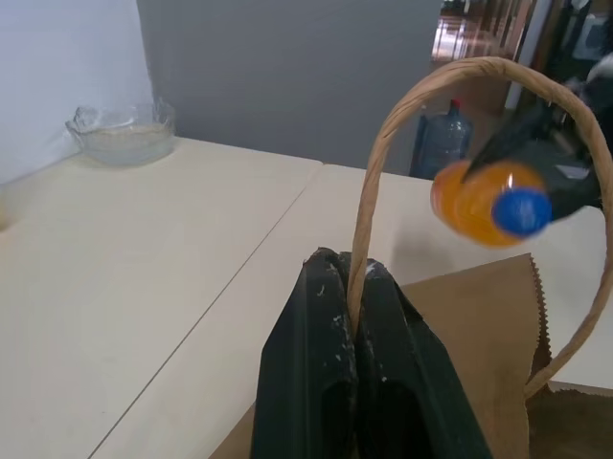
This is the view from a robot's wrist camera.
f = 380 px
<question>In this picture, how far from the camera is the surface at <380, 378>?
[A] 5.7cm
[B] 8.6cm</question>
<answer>[A]</answer>
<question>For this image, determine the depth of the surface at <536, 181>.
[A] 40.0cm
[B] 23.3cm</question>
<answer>[B]</answer>
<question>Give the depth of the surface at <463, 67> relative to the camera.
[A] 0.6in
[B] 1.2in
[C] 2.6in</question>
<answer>[C]</answer>
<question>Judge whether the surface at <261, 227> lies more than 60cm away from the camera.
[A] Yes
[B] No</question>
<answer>[B]</answer>
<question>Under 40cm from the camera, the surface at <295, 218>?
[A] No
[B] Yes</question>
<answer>[A]</answer>
